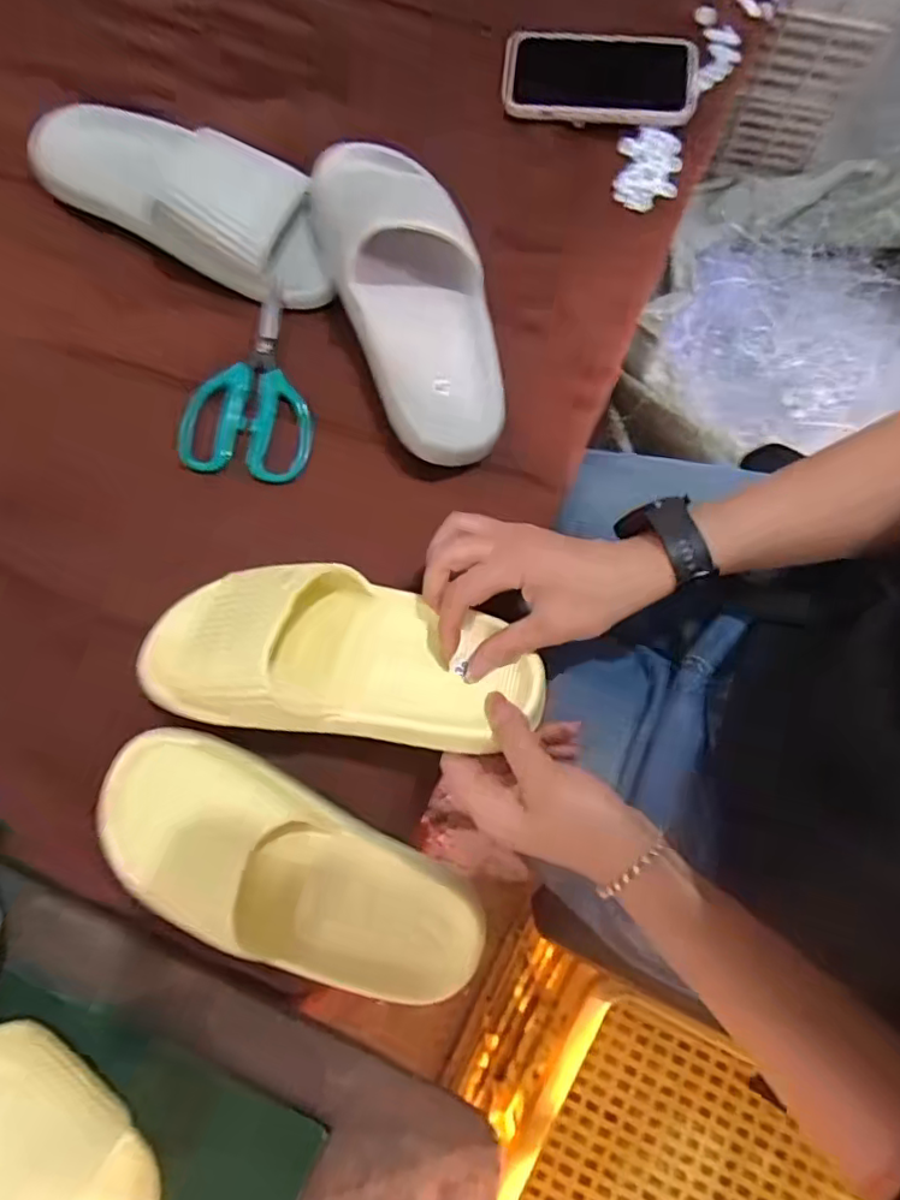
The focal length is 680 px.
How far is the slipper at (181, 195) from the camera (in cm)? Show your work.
Opposite edges: (28, 139), (334, 294)
Physical size across the view: about 25.7 cm
Size in the image = sqrt((334 - 28)^2 + (294 - 139)^2) = 343 px
Distance = focal length * physical size / size in the image = 680 * 25.7 / 343 = 51.0 cm
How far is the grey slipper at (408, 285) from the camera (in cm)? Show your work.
Opposite edges: (353, 142), (483, 460)
Physical size across the view: about 24.6 cm
Size in the image = sqrt((483 - 353)^2 + (460 - 142)^2) = 344 px
Distance = focal length * physical size / size in the image = 680 * 24.6 / 344 = 48.6 cm
